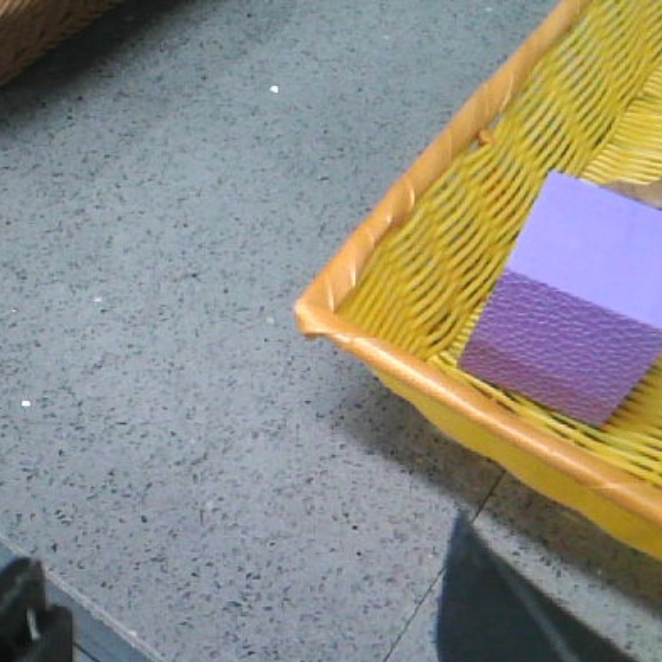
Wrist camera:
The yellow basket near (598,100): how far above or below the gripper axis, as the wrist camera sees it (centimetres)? 5.7 cm up.
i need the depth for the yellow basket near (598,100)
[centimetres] 42.4 cm.
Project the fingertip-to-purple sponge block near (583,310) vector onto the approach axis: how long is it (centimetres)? 18.1 cm.
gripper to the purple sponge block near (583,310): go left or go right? Right.
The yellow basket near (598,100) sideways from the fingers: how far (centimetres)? 18.0 cm right.
